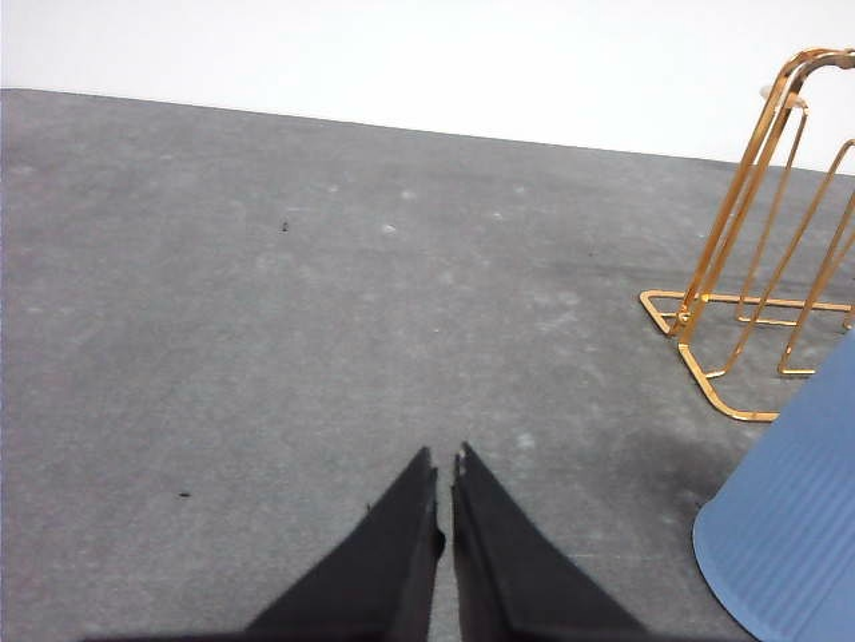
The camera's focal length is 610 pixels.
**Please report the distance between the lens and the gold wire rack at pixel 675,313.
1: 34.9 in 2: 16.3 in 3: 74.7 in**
2: 16.3 in

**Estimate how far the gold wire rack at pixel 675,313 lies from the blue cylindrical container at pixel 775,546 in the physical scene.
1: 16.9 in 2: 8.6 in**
2: 8.6 in

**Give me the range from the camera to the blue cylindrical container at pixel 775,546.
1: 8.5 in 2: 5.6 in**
1: 8.5 in

